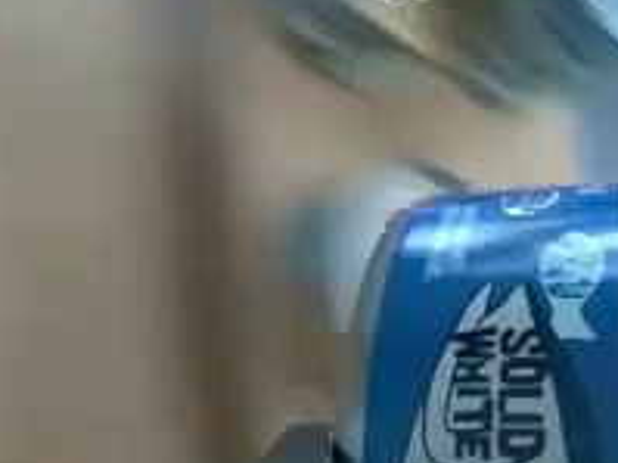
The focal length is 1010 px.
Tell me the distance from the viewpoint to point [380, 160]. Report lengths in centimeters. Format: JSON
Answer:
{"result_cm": 34.6}
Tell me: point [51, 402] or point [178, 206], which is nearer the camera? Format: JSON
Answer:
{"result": "point [51, 402]"}
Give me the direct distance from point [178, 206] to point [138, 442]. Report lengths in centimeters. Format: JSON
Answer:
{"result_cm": 8.0}
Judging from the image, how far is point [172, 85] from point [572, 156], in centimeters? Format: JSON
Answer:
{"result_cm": 18.6}
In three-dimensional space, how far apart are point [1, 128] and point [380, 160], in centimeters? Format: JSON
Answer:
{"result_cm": 12.1}
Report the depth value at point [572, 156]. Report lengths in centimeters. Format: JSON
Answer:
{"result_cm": 44.0}
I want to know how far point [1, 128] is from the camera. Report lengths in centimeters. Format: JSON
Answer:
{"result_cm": 30.1}
